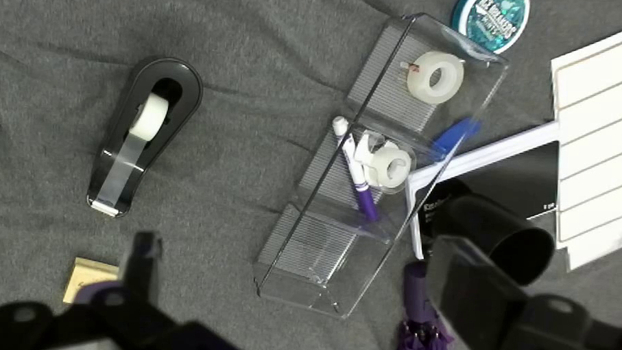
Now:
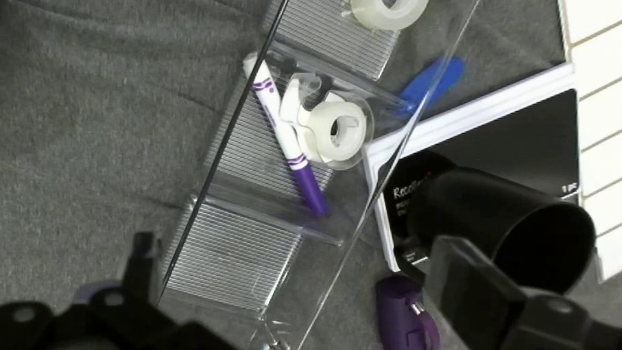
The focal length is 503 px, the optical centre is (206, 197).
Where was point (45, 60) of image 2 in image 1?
[207, 119]
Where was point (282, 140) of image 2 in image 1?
[352, 171]
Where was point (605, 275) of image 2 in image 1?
[571, 266]
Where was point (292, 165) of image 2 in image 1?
[357, 188]
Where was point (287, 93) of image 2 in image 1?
[360, 143]
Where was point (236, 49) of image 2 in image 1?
[328, 112]
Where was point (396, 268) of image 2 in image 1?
[421, 257]
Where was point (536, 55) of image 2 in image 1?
[534, 115]
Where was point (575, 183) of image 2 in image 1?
[553, 203]
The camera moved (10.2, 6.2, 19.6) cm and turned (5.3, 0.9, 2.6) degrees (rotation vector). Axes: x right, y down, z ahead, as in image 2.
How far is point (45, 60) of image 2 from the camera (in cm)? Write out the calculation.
In image 1: (207, 119)
Lens distortion: small
With the camera's turn undone = (207, 119) rotated by (-5.3, -0.9, -2.6) degrees = (197, 166)
Parallax in x = 197 - 45 = 152 px
Pixels from centre = 197 - 206 = -9 px
Depth = (focal length × move right - pixels from centre × move ahead) / parallax = (503 × 10.2 - (-9) × 19.6) / 152 = (5130.6 - (-176.4)) / 152 = 5307 / 152 = 34.9 cm
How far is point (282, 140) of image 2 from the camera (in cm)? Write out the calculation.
In image 1: (352, 171)
Lens distortion: small
With the camera's turn undone = (352, 171) rotated by (-5.3, -0.9, -2.6) degrees = (343, 211)
Parallax in y = 211 - 140 = 71 px
Pixels from centre = 211 - 197 = 14 px
Depth = (focal length × move down - pixels from centre × move ahead) / parallax = (503 × 6.2 - 14 × 19.6) / 71 = (3118.6 - 274.4) / 71 = 2844.2 / 71 = 40.1 cm
